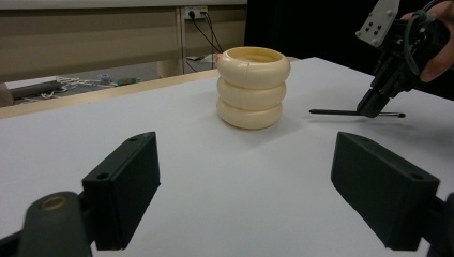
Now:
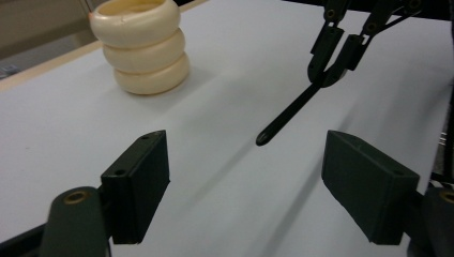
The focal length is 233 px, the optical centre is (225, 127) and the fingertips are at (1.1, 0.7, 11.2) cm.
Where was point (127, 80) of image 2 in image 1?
[227, 112]
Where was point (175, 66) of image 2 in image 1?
[270, 111]
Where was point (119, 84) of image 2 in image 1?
[218, 113]
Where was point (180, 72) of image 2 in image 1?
[273, 117]
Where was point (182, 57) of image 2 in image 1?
[278, 105]
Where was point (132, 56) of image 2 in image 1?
[241, 93]
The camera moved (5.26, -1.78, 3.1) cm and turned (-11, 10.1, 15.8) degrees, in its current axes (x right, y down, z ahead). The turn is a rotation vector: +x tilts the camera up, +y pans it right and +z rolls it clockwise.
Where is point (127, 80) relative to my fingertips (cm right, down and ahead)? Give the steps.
Same point in image 1: (227, 112)
Lens distortion: small
Without the rotation = (227, 112) rotated by (11, -10.1, -15.8) degrees = (175, 72)
Shift in x = 175 - 127 = 48 px
Pixels from centre = 175 - 225 = -50 px
Depth = (focal length * move right - pixels from centre * move ahead) / shift = (233 * 5.26 - (-50) * 3.1) / 48 = (1225.58 - (-155)) / 48 = 1380.58 / 48 = 28.8 cm
Right of the camera = (x - centre x) * depth / focal length = (127 - 225) * 28.8 / 233 = -12.1 cm
Down from the camera = (y - centre y) * depth / focal length = (80 - 127) * 28.8 / 233 = -5.8 cm
From the fingertips = (right, down, depth) - fingertips = (-12.1, -5.8, 28.8) - (1.1, 0.7, 11.2) = (-13.2, -6.5, 17.6) cm
Is that point where the fingertips would close? no
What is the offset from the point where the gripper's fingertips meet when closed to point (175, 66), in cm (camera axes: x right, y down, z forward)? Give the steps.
Same point in image 1: (270, 111)
Lens distortion: small
Without the rotation = (270, 111) rotated by (11, -10.1, -15.8) degrees = (217, 60)
Shift in x = 217 - 175 = 42 px
Pixels from centre = 217 - 225 = -8 px
Depth = (focal length * move right - pixels from centre * move ahead) / shift = (233 * 5.26 - (-8) * 3.1) / 42 = (1225.58 - (-24.8)) / 42 = 1250.38 / 42 = 29.8 cm
Right of the camera = (x - centre x) * depth / focal length = (175 - 225) * 29.8 / 233 = -6.4 cm
Down from the camera = (y - centre y) * depth / focal length = (66 - 127) * 29.8 / 233 = -7.8 cm
From the fingertips = (right, down, depth) - fingertips = (-6.4, -7.8, 29.8) - (1.1, 0.7, 11.2) = (-7.5, -8.5, 18.6) cm
Is that point where the fingertips would close? no
